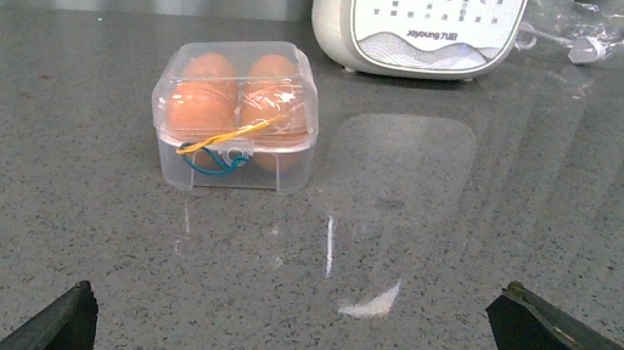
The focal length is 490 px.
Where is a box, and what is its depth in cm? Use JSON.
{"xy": [235, 105], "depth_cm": 28.1}
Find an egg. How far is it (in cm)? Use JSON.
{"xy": [214, 68], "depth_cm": 31.4}
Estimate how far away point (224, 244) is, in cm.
25.6
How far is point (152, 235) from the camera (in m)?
0.26
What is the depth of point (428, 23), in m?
0.43
